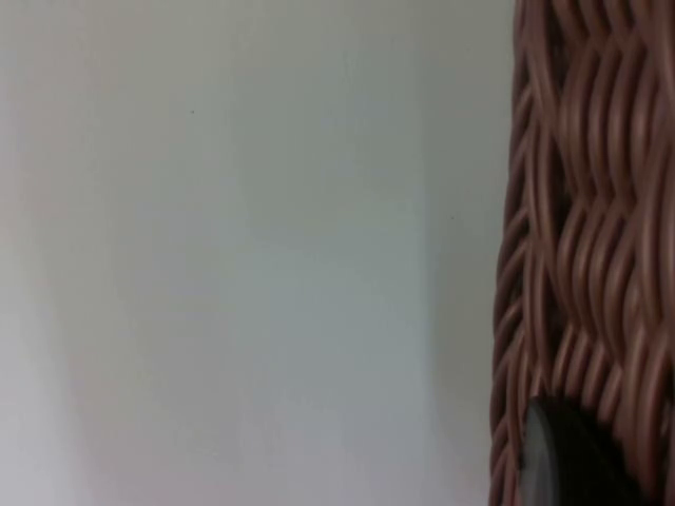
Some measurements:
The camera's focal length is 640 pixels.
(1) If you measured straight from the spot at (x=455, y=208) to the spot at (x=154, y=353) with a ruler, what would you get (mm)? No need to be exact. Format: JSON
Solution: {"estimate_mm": 140}
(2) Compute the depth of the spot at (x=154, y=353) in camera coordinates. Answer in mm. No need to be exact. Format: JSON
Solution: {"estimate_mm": 241}
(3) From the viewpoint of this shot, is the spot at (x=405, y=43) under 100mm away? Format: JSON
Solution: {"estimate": false}
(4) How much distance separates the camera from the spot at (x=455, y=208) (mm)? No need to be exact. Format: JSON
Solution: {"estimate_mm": 285}
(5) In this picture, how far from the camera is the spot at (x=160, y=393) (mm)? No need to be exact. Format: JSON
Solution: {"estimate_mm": 244}
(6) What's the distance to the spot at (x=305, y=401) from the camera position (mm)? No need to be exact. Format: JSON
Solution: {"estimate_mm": 269}
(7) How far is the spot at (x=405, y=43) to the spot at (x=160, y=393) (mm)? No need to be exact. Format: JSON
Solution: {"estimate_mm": 168}
